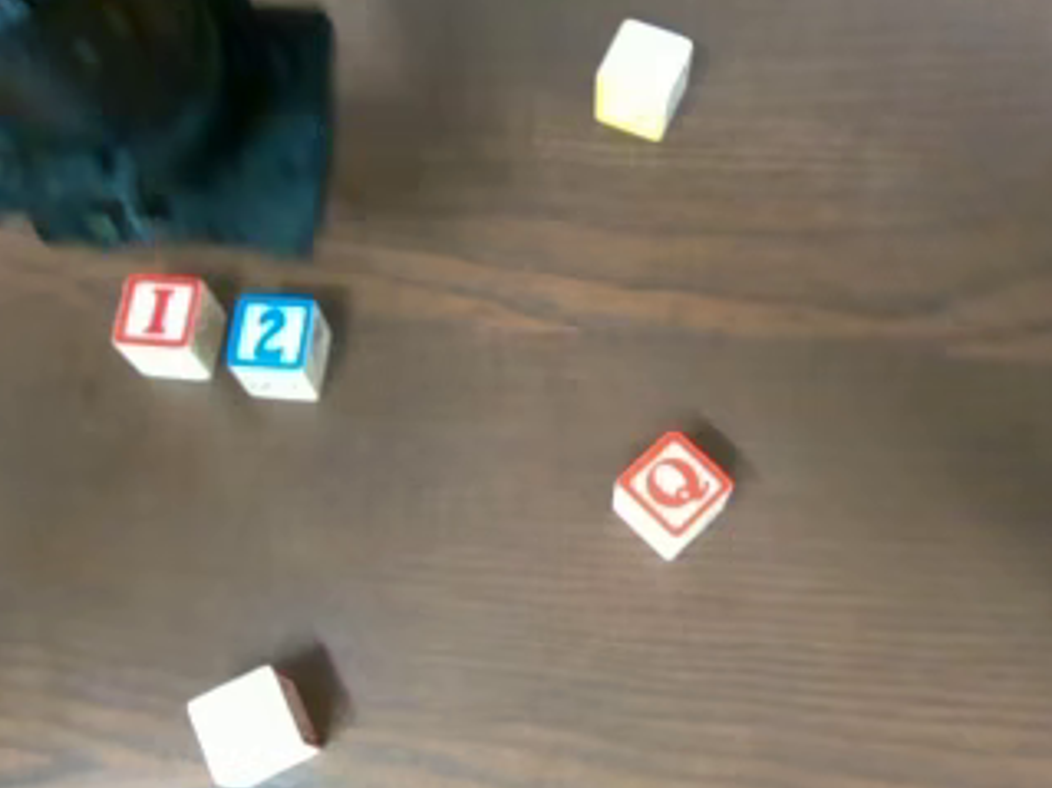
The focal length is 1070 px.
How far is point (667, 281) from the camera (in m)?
0.429
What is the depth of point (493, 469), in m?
0.410
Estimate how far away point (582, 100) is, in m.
0.455
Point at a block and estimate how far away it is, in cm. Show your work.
Position in the image: (674, 486)
Endpoints: (635, 530), (707, 457)
Size in pixels = √((707 - 635)² + (530 - 457)²) = 103 px
Real size ≈ 3.6 cm
Distance from the camera = focal length × real size / size in pixels = 1070 × 3.6 / 103 = 37.4 cm
